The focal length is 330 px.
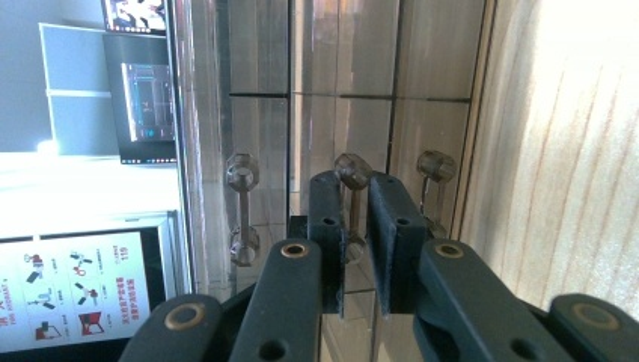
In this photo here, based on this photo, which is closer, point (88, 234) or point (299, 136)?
point (299, 136)

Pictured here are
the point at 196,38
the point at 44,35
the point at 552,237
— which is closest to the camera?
the point at 196,38

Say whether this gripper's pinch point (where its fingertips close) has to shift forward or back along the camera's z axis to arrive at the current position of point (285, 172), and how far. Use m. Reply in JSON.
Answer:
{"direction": "back", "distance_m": 0.022}

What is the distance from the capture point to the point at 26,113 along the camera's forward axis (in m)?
1.689

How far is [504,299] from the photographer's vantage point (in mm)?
55

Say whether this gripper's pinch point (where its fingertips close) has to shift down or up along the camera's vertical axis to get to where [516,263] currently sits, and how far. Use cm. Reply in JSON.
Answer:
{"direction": "down", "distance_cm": 2.1}

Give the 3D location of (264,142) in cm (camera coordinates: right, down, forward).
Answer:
(-1.5, -1.0, 8.8)

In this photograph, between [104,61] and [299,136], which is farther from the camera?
[104,61]

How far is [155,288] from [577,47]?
1715 mm

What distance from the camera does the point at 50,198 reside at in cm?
145.6

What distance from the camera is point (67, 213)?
1.354 metres

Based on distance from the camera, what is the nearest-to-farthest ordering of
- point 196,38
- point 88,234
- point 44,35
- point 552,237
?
point 196,38
point 552,237
point 88,234
point 44,35

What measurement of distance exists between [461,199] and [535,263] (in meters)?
0.034

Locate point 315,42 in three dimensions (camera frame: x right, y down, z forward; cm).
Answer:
(-0.1, -3.6, 8.4)

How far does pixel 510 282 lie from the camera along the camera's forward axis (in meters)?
0.113

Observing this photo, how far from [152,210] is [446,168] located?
1.529 m

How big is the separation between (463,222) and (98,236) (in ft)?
5.209

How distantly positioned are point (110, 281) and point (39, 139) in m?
0.928

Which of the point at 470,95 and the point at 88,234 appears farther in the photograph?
the point at 88,234

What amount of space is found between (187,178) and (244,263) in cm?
2.7

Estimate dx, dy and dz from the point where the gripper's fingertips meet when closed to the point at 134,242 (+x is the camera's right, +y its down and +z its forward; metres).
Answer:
(-0.809, 0.256, 1.291)

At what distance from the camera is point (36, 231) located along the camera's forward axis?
130.8cm

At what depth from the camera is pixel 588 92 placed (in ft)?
0.281

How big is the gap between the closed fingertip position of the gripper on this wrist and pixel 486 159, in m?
0.055

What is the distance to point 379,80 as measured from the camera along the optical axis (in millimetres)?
91

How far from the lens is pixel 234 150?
8.6cm

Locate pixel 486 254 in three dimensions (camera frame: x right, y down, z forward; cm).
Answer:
(6.3, 2.8, 12.4)
